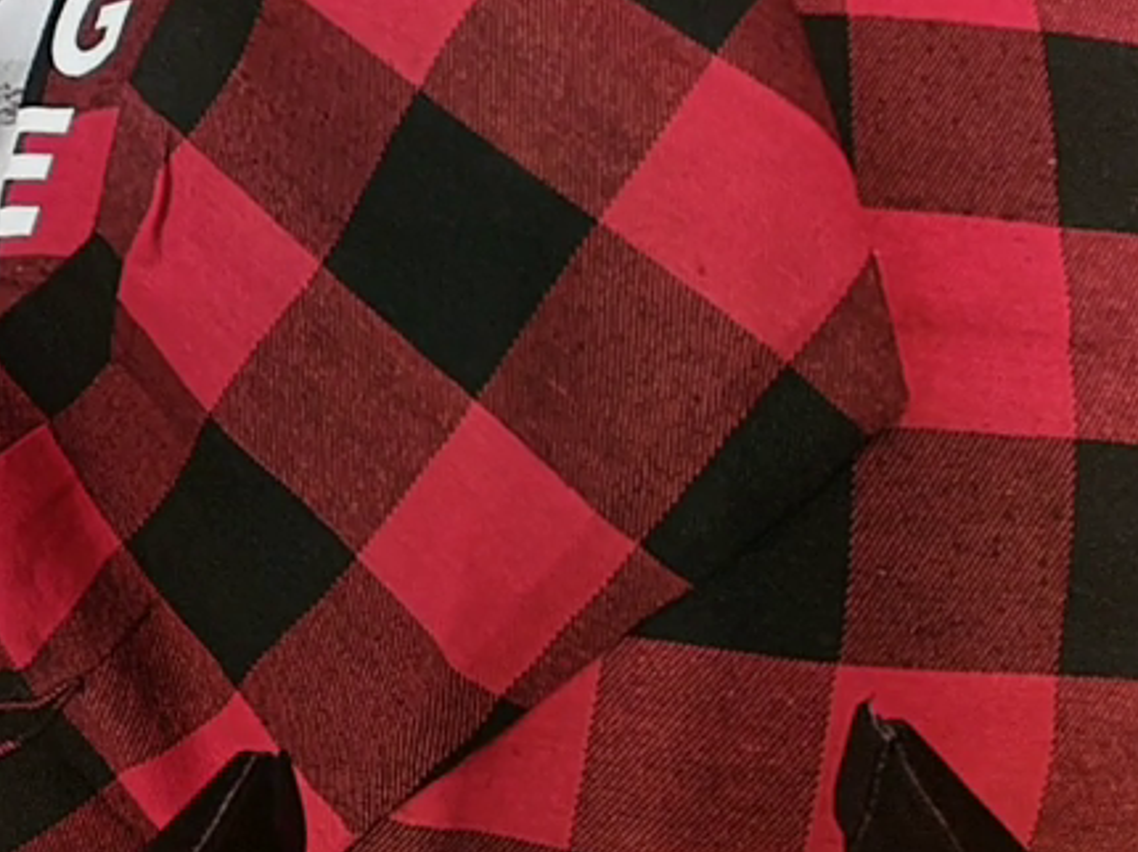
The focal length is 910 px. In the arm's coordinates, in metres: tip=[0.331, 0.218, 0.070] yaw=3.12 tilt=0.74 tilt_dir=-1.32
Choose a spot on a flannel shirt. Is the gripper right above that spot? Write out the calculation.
Flannel shirt: at (628, 305)
Spot straight below the gripper: (623, 718)
Offset right in the picture ≈ 0.005 m
Offset up in the picture ≈ 0.067 m
Picture right, in the arm's axes = (cos(yaw), sin(yaw)) = (cos(3.12), sin(3.12)) = (-1.000, 0.022)
Picture up, in the arm's axes = (-sin(yaw), cos(yaw)) = (-0.022, -1.000)
Move = offset right * picture right + offset up * picture up = 0.005 * (-1.000, 0.022) + 0.067 * (-0.022, -1.000) = (-0.006, -0.067) m
Target = tip + move = (0.331, 0.218) + (-0.006, -0.067) = (0.325, 0.151) m
Distance to move = sqrt((-0.006)^2 + (-0.067)^2) = 0.067 m
Lined up (within 0.02 m)? 0.067 >= 0.02, so no
